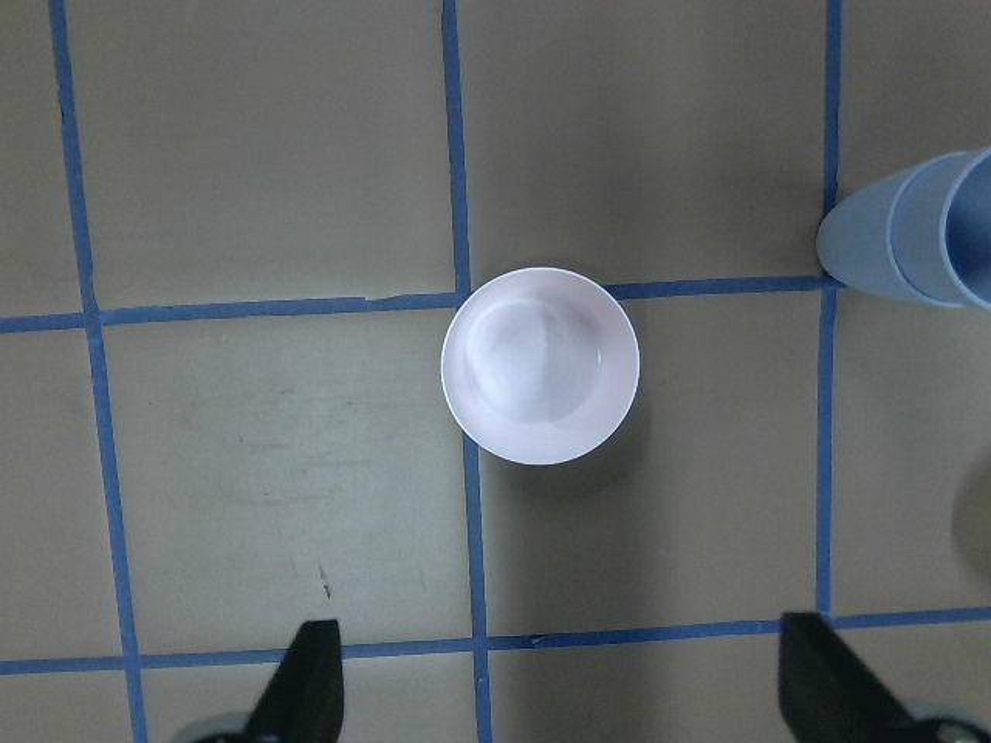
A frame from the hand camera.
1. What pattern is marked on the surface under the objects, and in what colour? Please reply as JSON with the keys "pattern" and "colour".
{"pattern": "grid of lines", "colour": "blue"}
2. How far ahead of the fingertips is the pink bowl located at (539,367), measured along the gripper's pointing direction? Spell it out.
Thirteen inches.
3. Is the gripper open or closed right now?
The gripper is open, with its two fingers well apart.
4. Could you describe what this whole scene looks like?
The camera looks down at a grey-brown surface with a pale pinkish bowl near the middle and light blue cup-shaped items, which look stacked, at the right edge. Blue lines divide the surface into a grid. Two dark, blurry gripper fingers poke in at the bottom.
5. How much up-down offset separates the pink bowl located at (539,367) from the TCP's approach line in the tool frame? Spell it out.
One inch up.
